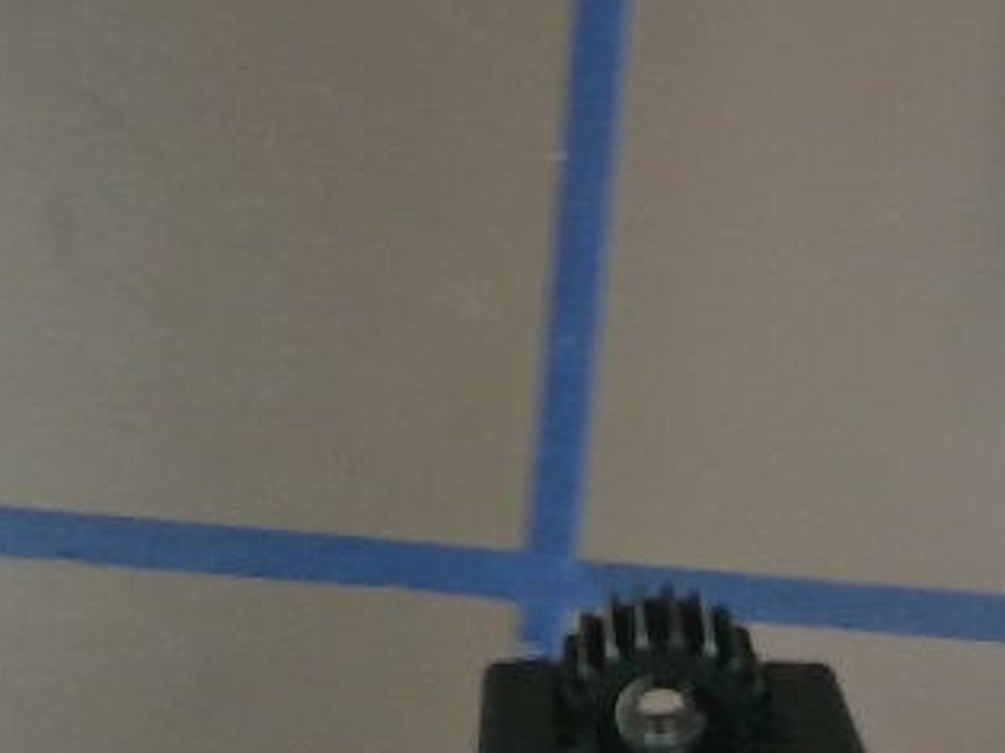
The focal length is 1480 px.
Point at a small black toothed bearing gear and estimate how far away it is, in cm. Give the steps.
Position in the image: (630, 751)
Edges: (565, 714), (762, 700)
Size in pixels = √((762 − 565)² + (714 − 700)²) = 197 px
Real size ≈ 1.9 cm
Depth = focal length × real size ÷ size in pixels = 1480 × 1.9 ÷ 197 = 14.3 cm
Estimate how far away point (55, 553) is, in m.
0.28
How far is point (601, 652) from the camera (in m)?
0.15
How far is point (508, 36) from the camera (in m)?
0.26
